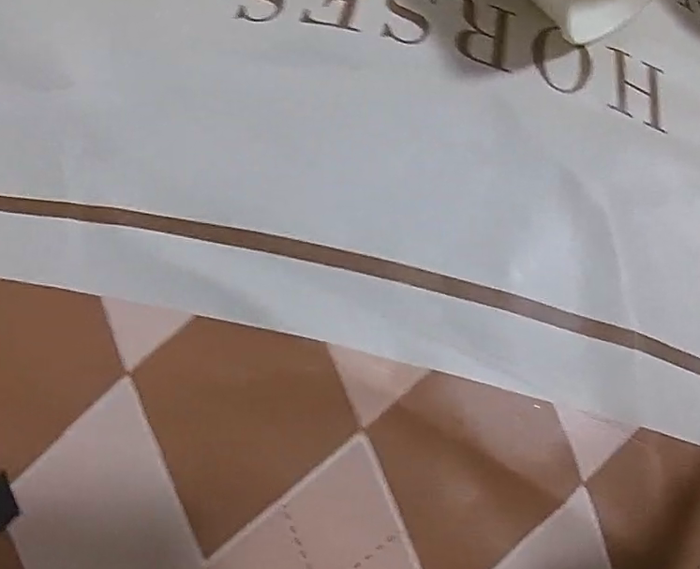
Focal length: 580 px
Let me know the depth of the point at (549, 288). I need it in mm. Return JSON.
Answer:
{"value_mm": 152}
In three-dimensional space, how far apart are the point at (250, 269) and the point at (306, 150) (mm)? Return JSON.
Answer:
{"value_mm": 38}
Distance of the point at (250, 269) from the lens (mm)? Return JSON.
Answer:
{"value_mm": 149}
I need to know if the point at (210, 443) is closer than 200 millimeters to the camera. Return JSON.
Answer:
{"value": true}
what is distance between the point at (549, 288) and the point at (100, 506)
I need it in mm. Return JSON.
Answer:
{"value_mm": 133}
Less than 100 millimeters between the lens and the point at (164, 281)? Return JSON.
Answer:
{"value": false}
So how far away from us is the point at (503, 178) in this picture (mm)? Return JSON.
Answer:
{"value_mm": 160}
